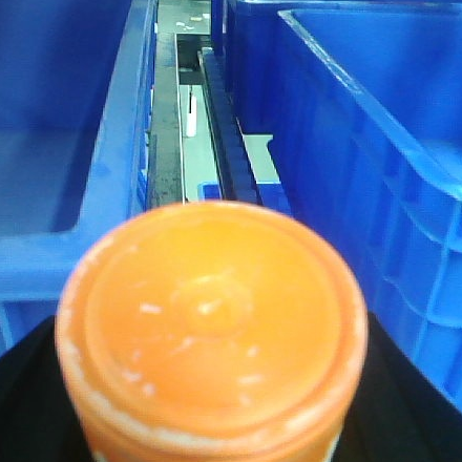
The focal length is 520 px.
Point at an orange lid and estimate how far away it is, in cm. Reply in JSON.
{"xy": [211, 311], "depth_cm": 8.3}
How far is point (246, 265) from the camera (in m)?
0.09
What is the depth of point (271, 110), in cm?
60.2
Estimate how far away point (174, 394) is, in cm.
7.4
